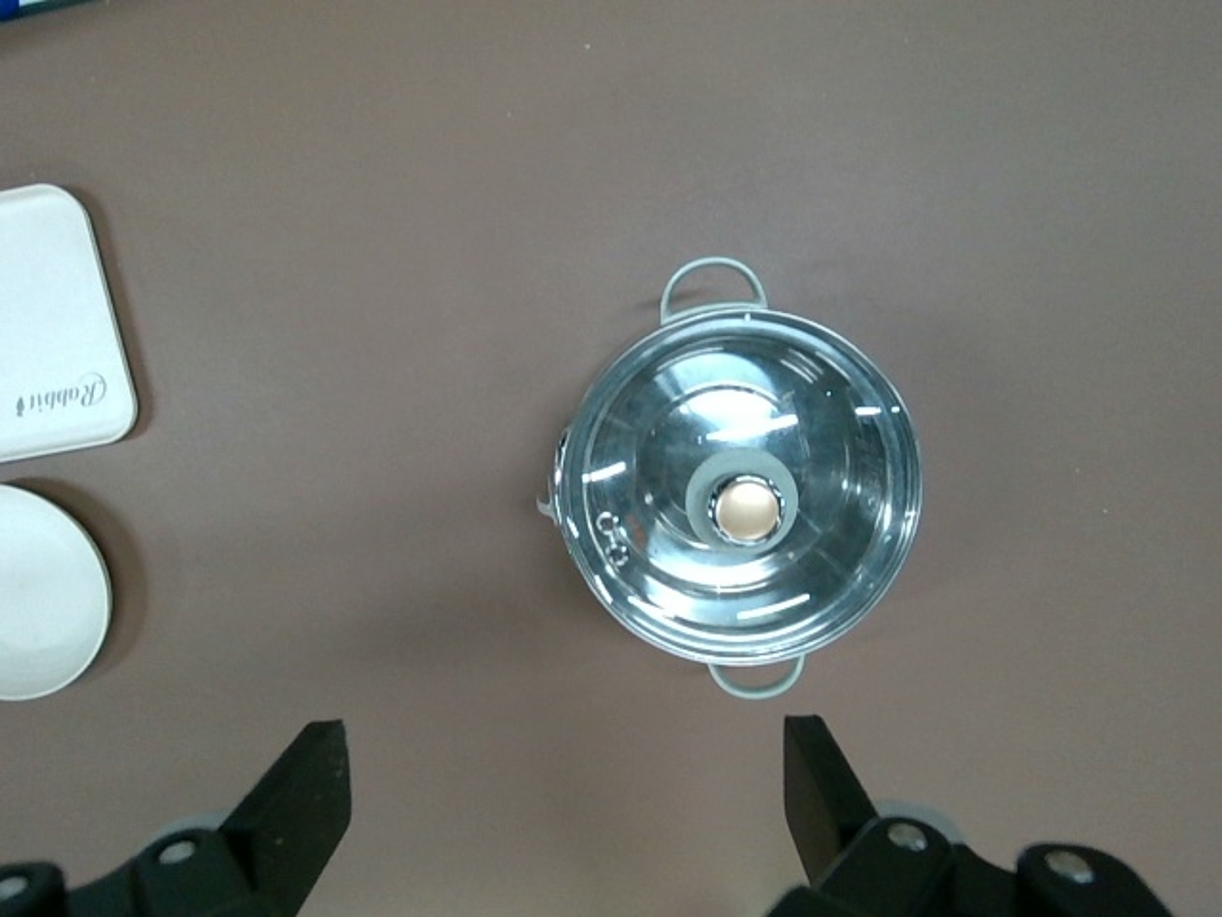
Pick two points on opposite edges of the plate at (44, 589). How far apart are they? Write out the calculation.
Real size ≈ 17.3 cm
Opposite edges: (56, 505), (56, 690)
Size in pixels = 690 − 505 = 185 px
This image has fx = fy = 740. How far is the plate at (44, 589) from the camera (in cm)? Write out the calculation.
Depth = focal length × real size ÷ size in pixels = 740 × 17.3 ÷ 185 = 69.2 cm
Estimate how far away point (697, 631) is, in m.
0.518
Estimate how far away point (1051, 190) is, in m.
0.576
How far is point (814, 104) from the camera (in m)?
0.578
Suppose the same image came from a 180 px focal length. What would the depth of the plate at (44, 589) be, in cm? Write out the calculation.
Depth = focal length × real size ÷ size in pixels = 180 × 17.3 ÷ 185 = 16.8 cm
